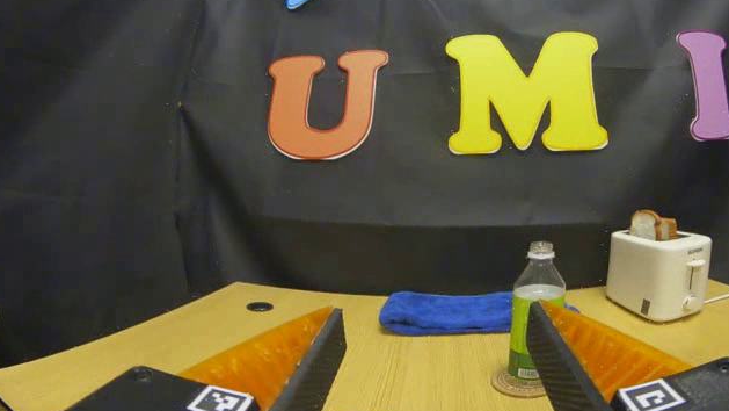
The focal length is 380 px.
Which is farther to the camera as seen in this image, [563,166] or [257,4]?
[257,4]

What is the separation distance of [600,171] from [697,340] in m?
0.43

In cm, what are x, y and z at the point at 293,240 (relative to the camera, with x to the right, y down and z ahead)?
(-15.8, 9.1, 81.2)

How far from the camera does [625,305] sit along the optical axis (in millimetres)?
501

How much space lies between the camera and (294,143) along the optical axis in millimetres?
825

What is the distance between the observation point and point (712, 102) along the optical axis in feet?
1.68

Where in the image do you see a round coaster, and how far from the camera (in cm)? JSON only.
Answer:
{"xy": [515, 384], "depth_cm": 36.1}

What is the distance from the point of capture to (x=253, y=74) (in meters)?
0.88

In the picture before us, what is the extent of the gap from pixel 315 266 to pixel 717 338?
2.514 feet

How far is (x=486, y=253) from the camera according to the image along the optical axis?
693mm

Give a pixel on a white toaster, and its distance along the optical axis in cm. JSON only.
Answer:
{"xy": [658, 269], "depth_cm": 41.3}

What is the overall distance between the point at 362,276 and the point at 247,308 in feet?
0.82

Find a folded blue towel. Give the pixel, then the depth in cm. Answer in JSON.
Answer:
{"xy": [445, 310], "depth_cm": 60.5}

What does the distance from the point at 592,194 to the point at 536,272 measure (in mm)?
409

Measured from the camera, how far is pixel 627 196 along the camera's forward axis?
1.995 ft

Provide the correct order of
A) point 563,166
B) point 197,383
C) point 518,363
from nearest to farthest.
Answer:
point 197,383, point 518,363, point 563,166

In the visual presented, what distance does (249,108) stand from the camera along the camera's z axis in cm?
87.1

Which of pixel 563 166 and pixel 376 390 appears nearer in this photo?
pixel 376 390

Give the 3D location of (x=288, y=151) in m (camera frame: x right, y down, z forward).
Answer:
(-0.178, -0.135, 0.829)

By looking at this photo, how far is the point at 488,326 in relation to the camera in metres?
0.54
